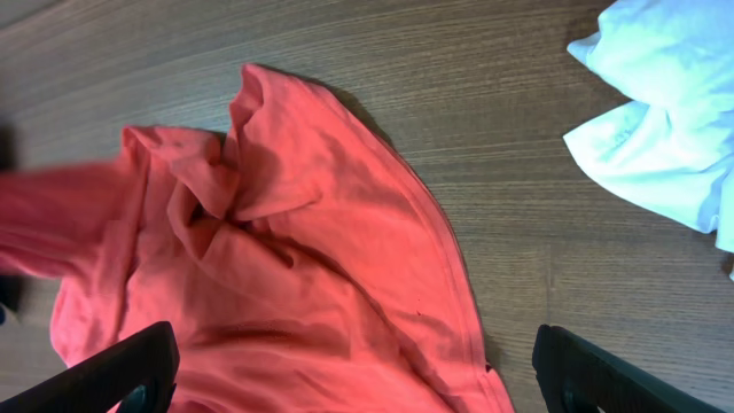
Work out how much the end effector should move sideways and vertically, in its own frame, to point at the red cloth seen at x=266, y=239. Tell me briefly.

Go 8.9cm left and 9.6cm down.

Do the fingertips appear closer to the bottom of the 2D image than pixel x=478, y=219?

Yes.

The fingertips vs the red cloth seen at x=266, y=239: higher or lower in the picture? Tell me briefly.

The fingertips are lower in the picture.

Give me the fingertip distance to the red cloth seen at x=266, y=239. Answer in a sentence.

The red cloth seen at x=266, y=239 lies roughly 25.8cm from the fingertips.

